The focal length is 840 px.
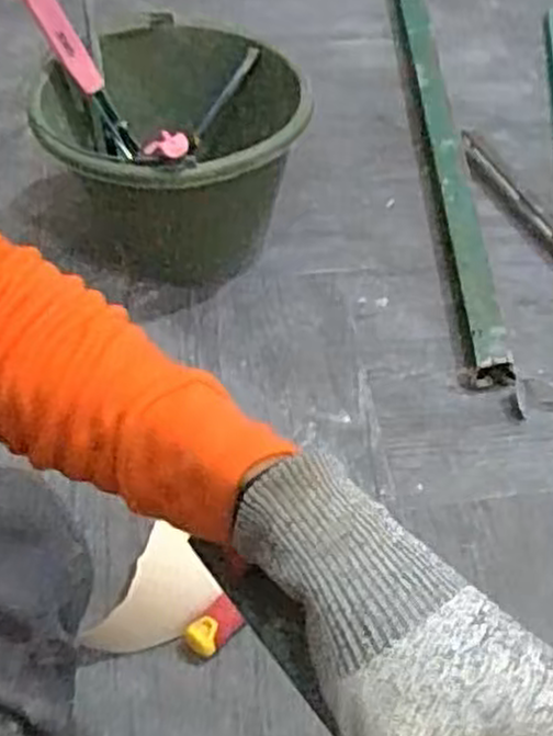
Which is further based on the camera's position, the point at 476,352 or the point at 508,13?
the point at 508,13

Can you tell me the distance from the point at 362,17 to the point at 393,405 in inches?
27.26

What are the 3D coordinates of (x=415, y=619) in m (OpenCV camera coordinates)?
(0.046, 0.084, 0.268)

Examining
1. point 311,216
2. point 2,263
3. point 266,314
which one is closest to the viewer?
point 2,263

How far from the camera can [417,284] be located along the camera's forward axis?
0.891 metres

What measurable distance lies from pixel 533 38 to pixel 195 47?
1.912 feet

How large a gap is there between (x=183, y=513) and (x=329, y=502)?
0.089m

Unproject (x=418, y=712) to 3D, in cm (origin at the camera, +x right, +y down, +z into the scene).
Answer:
(4.5, 11.0, 25.4)

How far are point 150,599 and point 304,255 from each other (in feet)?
1.456

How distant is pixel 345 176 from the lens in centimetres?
103.2

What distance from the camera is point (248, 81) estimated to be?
0.914 meters

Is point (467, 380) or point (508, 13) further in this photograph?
point (508, 13)

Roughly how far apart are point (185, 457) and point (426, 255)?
65.2cm

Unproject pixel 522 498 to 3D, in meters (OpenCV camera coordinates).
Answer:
(0.216, 0.115, 0.708)

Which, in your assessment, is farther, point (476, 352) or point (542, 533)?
point (476, 352)

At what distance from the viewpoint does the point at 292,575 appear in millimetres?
292

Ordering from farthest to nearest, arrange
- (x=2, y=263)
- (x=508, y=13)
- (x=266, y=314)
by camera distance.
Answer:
1. (x=508, y=13)
2. (x=266, y=314)
3. (x=2, y=263)

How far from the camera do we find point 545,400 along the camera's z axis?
2.545 ft

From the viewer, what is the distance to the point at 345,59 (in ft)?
3.942

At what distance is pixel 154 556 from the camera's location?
0.627 metres

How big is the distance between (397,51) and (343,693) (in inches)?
42.66

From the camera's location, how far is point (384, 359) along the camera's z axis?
0.821 m

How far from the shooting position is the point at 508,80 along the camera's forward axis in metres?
1.171
